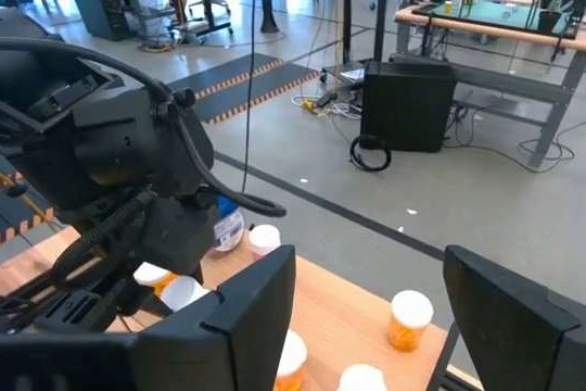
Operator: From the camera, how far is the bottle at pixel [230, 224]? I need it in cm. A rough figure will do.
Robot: It's about 50 centimeters away.
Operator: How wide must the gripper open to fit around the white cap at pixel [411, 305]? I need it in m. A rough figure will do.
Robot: 0.04 meters or so.
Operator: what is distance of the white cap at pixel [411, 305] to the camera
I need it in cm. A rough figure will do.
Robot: Depth: 40 centimeters.
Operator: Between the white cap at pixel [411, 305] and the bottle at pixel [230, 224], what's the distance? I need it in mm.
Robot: It comes to 272 millimeters.
